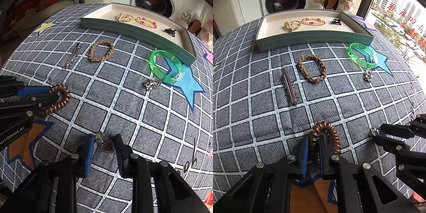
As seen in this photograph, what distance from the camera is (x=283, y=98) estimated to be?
0.462 feet

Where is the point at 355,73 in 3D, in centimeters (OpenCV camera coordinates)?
(6.9, -6.3, 17.8)

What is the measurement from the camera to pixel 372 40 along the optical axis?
25.4cm

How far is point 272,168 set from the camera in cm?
6.2

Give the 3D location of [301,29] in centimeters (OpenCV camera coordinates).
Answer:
(-4.5, -20.5, 21.0)

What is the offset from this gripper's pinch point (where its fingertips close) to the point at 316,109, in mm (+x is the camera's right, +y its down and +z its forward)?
(3, -38, 12)

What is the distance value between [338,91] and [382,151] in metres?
0.13

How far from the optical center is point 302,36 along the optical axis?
0.17 metres

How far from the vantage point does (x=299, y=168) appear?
66 millimetres

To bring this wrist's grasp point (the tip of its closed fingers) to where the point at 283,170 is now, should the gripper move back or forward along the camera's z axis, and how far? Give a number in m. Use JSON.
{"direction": "back", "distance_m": 0.070}

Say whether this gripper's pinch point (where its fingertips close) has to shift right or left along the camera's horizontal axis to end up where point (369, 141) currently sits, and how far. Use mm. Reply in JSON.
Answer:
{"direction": "right", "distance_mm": 85}

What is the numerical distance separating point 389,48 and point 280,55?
0.38 m

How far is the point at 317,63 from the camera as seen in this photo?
173 mm

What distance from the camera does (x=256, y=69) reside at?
0.15 meters

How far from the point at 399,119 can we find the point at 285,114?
0.21m

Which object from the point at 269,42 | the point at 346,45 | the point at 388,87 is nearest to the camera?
the point at 269,42

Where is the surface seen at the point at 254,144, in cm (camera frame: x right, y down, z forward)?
(-8.8, 5.2, 11.1)

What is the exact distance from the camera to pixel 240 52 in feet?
0.55

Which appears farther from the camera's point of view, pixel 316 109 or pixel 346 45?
pixel 346 45

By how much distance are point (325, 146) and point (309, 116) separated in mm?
53

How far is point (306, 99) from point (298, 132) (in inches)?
1.92

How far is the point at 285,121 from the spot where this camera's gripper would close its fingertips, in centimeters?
4.4

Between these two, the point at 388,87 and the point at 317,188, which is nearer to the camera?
the point at 317,188

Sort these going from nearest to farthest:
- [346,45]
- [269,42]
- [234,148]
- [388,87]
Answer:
[234,148] → [269,42] → [388,87] → [346,45]

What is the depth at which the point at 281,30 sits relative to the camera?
0.20 metres

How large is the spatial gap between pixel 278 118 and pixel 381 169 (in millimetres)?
183

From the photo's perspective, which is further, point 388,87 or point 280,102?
point 388,87
